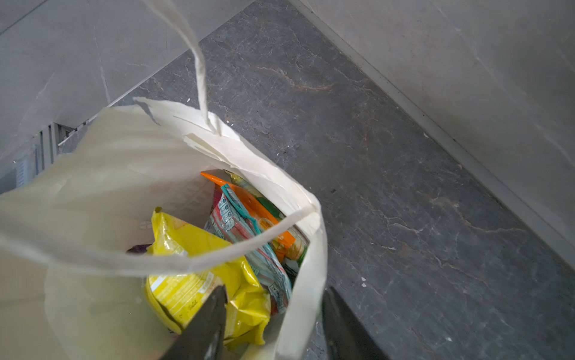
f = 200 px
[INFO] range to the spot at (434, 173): 29.9 cm
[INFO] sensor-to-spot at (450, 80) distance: 27.2 cm
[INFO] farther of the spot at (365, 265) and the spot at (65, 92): the spot at (65, 92)
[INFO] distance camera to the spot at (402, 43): 30.8 cm
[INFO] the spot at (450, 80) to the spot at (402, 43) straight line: 8.9 cm
